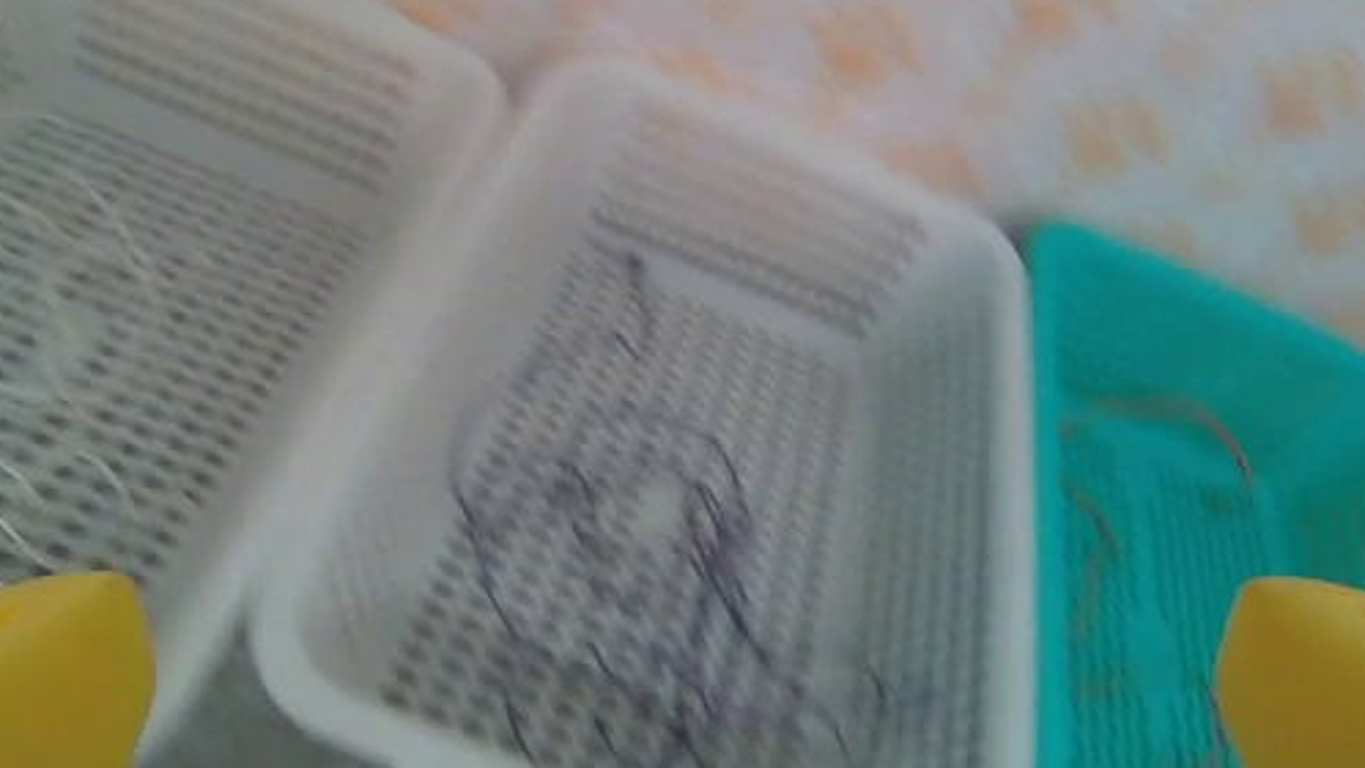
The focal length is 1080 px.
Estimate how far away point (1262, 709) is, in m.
0.089
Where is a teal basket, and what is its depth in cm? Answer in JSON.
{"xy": [1349, 484], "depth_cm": 60.9}
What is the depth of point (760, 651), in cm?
47.2
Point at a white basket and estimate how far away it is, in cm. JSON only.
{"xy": [661, 569], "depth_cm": 48.3}
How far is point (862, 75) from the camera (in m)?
0.550
